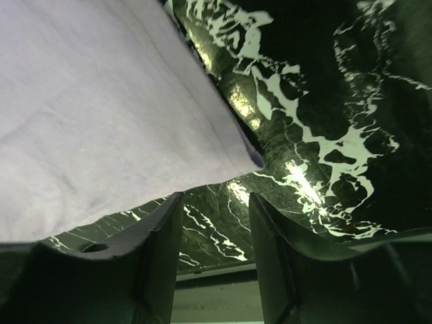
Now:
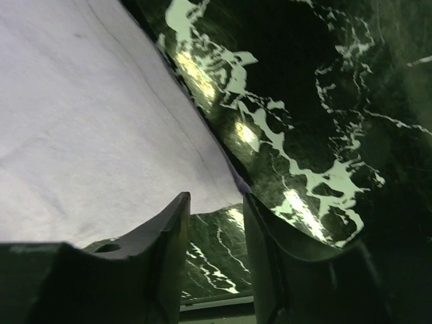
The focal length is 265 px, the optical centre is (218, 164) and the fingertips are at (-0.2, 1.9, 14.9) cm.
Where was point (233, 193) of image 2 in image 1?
[245, 162]
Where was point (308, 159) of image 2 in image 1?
[321, 126]
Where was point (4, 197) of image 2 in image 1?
[12, 174]
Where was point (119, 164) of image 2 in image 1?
[128, 137]
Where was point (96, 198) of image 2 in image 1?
[105, 173]
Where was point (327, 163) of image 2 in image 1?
[341, 129]
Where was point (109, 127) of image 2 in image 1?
[116, 99]
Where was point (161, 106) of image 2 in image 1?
[171, 74]
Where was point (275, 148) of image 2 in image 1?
[288, 116]
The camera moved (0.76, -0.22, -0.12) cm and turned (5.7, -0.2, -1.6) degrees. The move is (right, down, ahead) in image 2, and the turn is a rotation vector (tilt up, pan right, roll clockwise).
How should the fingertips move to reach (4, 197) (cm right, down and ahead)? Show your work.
In image 1: (12, 174)
Lens distortion: small
Corrected for the turn = (12, 174) rotated by (-5.7, 0.2, 1.6) degrees = (11, 195)
Disparity in x = 11 − 4 = 7 px, too small to triangulate
Depth by eye ≈ 22.4 cm
Right of the camera ≈ -18.4 cm
Down from the camera ≈ 2.8 cm
From the fingertips = (right, down, depth) − fingertips = (-18.4, 2.8, 22.4) − (-0.2, 1.9, 14.9) = (-18.2, 0.9, 7.5) cm
Between the fingers? no
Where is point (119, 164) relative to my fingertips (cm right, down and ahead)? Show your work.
In image 1: (128, 137)
Lens distortion: small
Corrected for the turn = (128, 137) rotated by (-5.7, 0.2, 1.6) degrees = (130, 161)
Disparity in x = 130 − 119 = 11 px
Pixels from centre = 130 − 218 = -88 px
Depth = (focal length × move right − pixels from centre × move ahead) ÷ disparity = (265 × 0.76 − (-88) × (-0.12)) ÷ 11 = (201.4 − 10.56) ÷ 11 = 190.84 ÷ 11 = 17.3 cm
Right of the camera = (x − centre x) × depth ÷ focal length = (119 − 218) × 17.3 ÷ 265 = -6.5 cm
Down from the camera = (y − centre y) × depth ÷ focal length = (164 − 164) × 17.3 ÷ 265 = 0.0 cm
From the fingertips = (right, down, depth) − fingertips = (-6.5, 0.0, 17.3) − (-0.2, 1.9, 14.9) = (-6.3, -1.9, 2.4) cm
Between the fingers? no
